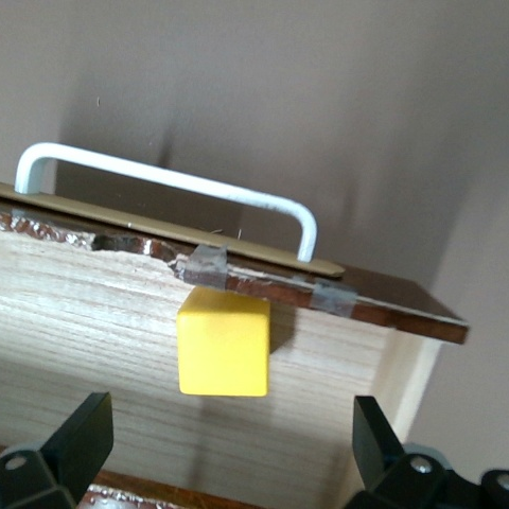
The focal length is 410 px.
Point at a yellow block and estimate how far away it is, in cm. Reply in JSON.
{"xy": [222, 326], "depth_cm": 21.7}
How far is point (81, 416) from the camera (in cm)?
13.0
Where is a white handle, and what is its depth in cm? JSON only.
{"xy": [33, 159], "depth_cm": 21.9}
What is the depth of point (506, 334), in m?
0.39
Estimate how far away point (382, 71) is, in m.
0.34
